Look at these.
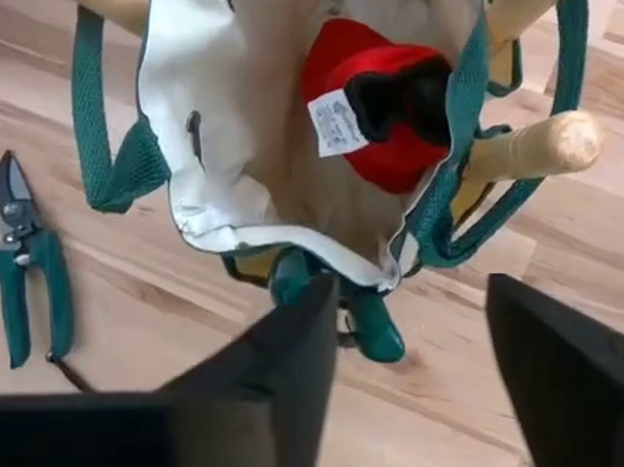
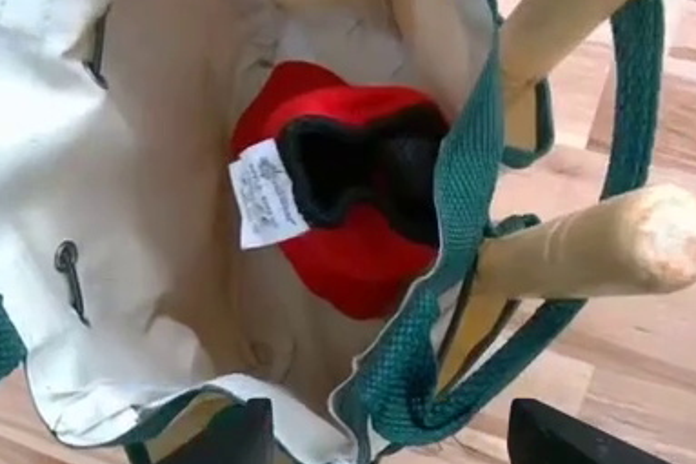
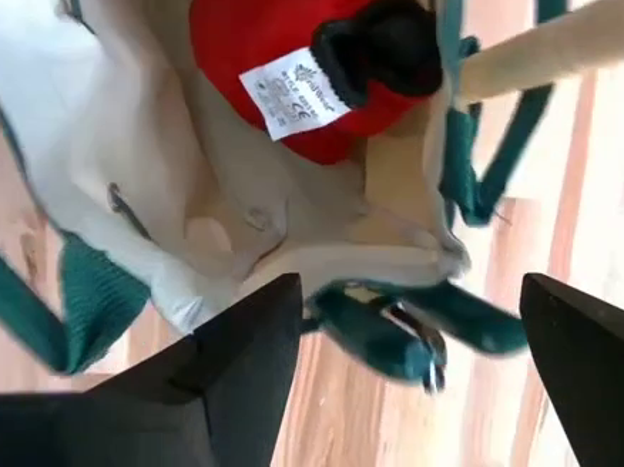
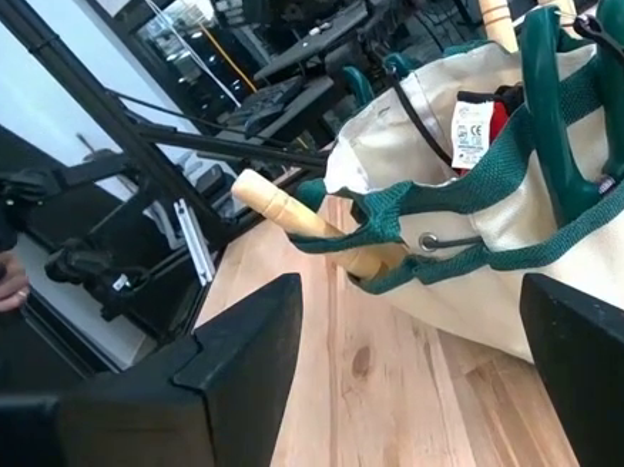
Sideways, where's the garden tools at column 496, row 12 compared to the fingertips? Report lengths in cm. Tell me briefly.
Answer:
About 6.4 cm right.
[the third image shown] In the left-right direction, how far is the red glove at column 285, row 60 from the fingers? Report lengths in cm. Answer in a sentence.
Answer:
That's 3.8 cm left.
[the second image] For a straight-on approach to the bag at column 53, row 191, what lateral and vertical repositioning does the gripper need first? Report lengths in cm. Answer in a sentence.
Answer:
Jog 9.8 cm left and 3.0 cm up.
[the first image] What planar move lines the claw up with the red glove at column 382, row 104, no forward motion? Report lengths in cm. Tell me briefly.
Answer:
Roughly 0.9 cm left and 3.2 cm up.
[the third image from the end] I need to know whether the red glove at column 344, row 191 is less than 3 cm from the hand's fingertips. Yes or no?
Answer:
no
